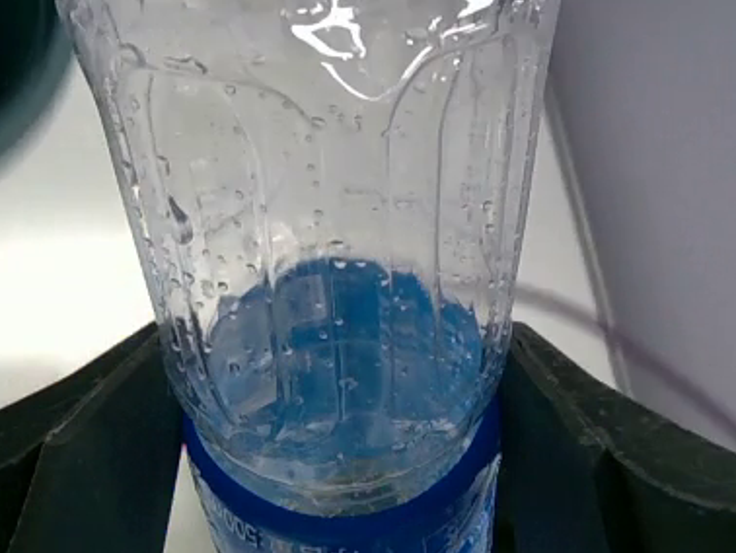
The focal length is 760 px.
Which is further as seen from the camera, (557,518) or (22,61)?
(22,61)

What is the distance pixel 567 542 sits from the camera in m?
0.097

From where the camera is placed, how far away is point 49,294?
515 millimetres

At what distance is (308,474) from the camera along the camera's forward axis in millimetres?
126

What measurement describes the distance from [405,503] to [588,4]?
90.5cm

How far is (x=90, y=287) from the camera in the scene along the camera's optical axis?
53.2 cm

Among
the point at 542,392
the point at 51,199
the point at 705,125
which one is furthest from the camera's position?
the point at 705,125

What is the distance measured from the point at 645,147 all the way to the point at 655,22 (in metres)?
0.140

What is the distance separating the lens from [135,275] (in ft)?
1.814

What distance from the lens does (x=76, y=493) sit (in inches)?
3.65

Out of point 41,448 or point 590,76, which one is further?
point 590,76

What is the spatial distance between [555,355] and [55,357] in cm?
45.4

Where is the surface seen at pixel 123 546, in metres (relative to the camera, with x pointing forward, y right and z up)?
(0.110, -0.035, -0.039)

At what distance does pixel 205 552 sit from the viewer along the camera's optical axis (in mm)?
530

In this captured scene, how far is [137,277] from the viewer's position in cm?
55.3

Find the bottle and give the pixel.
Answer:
(328, 164)

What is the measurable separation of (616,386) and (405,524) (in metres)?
0.773

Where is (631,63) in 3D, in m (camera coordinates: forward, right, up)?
(0.867, 0.304, 0.246)
